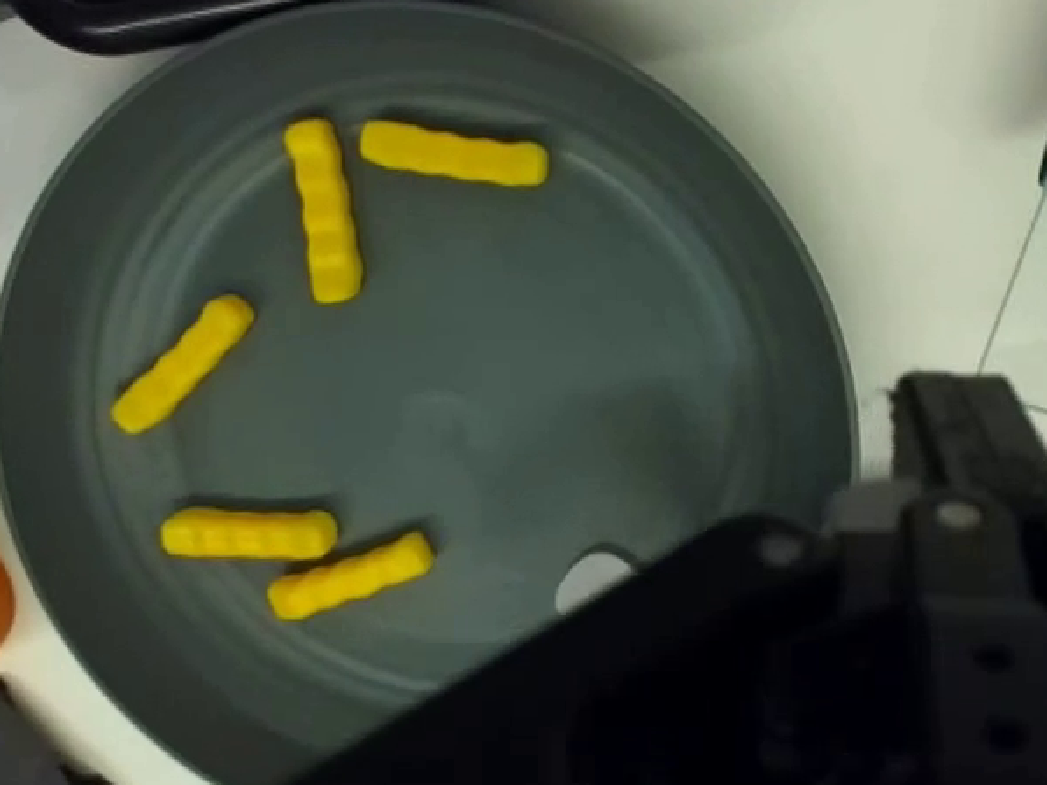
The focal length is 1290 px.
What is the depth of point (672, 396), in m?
0.387
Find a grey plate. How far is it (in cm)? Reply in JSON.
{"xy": [497, 363], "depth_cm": 38.9}
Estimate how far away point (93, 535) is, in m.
0.397
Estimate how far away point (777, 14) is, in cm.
36.6
